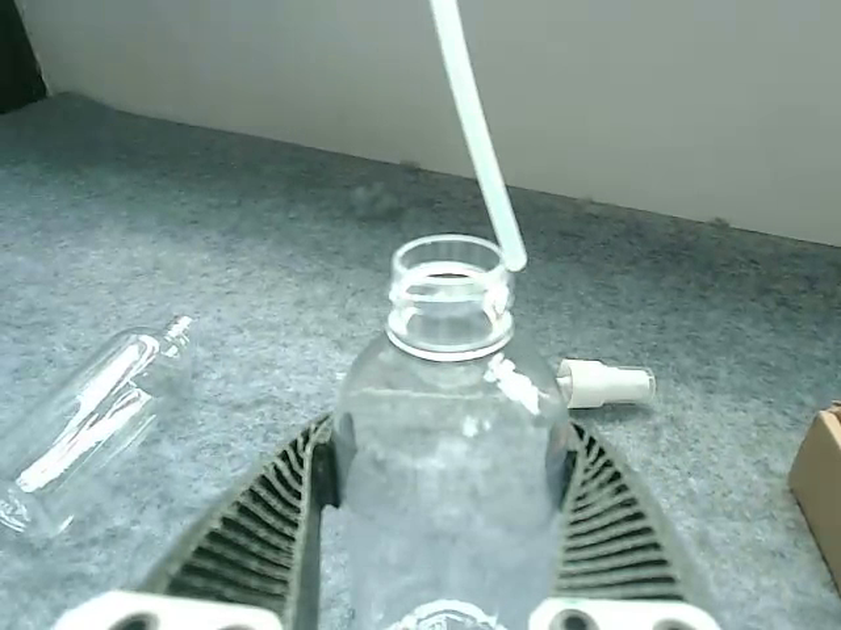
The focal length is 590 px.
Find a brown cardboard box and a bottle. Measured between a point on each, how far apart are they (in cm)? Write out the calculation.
Brown cardboard box: at (816, 469), depth: about 22.6 cm
Bottle: at (451, 427), depth: about 9.8 cm
Offset in the image plane: about 14.8 cm
Depth offset = 22.6 - 9.8 = 12.8 cm
Distance = sqrt(offset in the image plane^2 + depth offset^2) = sqrt(14.8^2 + 12.8^2) = 19.6 cm
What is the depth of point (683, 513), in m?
0.24
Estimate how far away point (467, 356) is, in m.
0.10
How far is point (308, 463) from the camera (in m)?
0.11
